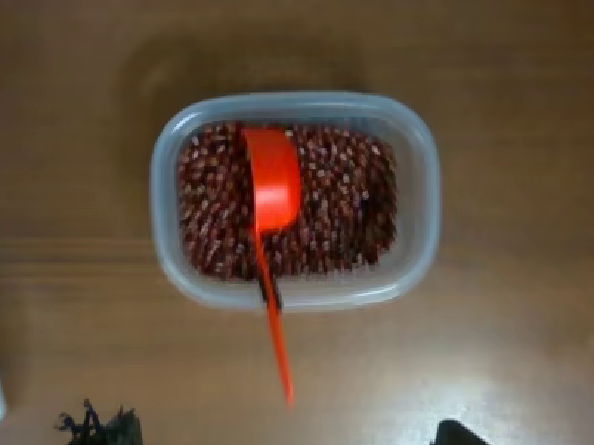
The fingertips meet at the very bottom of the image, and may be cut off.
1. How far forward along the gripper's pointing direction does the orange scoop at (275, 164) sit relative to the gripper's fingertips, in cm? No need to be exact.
Looks like 19 cm.
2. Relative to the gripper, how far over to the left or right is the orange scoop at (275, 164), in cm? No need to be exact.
1 cm left, roughly.
